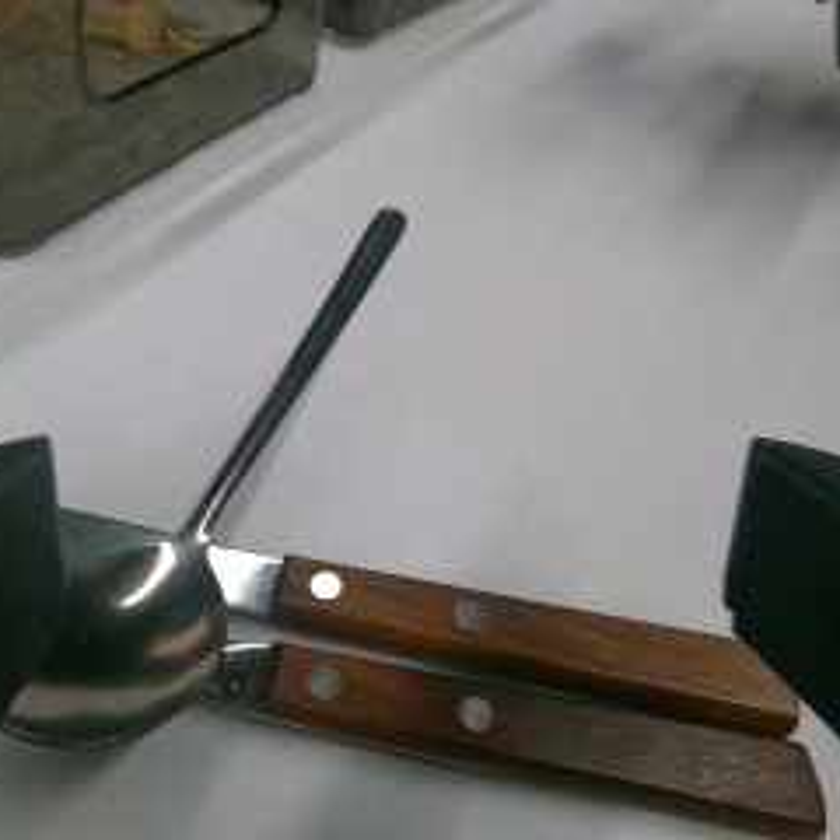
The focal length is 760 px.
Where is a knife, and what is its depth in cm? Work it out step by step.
Pixel: (726, 778)
Edges: (510, 775), (525, 696)
Size in pixels = sqrt((525 - 510)^2 + (775 - 696)^2) = 80 px
True size: about 1.3 cm
Depth = focal length * true size / size in pixels = 760 * 1.3 / 80 = 12.3 cm
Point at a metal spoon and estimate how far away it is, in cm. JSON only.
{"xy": [120, 673], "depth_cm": 11.4}
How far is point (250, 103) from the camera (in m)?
0.256
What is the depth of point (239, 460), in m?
0.170
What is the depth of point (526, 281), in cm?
22.8
